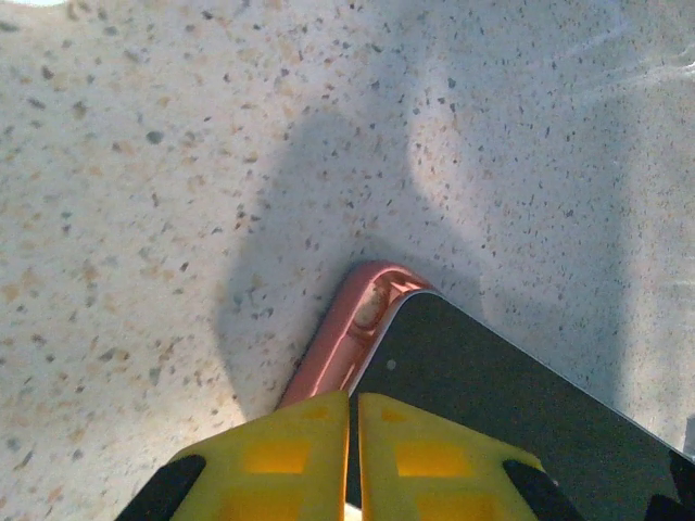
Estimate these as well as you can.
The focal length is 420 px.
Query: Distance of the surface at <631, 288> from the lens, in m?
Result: 0.281 m
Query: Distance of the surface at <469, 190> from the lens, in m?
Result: 0.170 m
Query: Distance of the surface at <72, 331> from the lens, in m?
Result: 0.092 m
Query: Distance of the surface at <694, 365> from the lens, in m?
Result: 0.385 m
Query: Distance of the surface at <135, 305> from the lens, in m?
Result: 0.099 m
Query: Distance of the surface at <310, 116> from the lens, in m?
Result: 0.124 m
